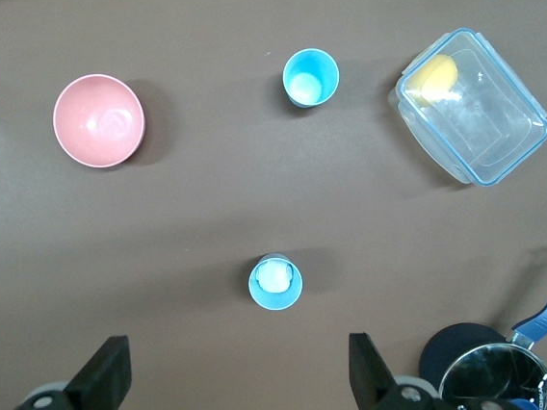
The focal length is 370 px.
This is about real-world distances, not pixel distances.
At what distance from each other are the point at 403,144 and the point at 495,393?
0.415 m

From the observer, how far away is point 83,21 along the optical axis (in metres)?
0.569

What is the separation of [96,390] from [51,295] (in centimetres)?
58.7

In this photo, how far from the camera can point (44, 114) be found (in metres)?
0.580

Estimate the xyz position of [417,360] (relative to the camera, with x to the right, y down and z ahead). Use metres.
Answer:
(0.243, 0.263, 0.631)

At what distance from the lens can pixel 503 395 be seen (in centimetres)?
58.6

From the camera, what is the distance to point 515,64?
1.922ft

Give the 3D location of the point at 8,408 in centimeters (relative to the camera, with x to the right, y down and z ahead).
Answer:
(-45.2, 34.8, 62.2)

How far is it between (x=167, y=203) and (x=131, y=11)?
0.305 meters

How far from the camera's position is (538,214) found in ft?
2.003

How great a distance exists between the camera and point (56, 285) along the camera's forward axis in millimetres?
606

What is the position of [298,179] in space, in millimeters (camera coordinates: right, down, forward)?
(39, -41, 598)

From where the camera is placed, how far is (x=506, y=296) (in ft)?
2.045

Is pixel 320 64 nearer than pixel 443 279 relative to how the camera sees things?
Yes

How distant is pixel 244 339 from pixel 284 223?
0.676 ft

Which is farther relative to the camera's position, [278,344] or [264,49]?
[278,344]

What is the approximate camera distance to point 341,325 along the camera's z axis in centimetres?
62.2

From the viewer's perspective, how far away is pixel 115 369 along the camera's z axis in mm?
134

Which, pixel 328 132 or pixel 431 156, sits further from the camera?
pixel 328 132

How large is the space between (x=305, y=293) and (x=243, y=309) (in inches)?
4.21

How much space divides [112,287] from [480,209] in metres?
0.615
